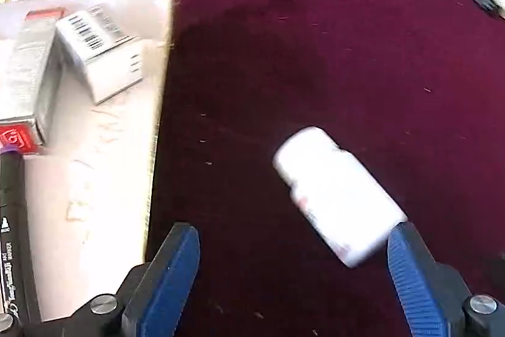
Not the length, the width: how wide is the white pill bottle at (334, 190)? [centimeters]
3.4 cm

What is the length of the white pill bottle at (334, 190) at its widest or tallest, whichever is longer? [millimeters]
64 mm

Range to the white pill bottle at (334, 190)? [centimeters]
15.7 cm

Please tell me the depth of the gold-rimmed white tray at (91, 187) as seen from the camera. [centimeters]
16.1 cm

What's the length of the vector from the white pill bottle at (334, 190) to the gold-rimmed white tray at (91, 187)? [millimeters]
115 mm

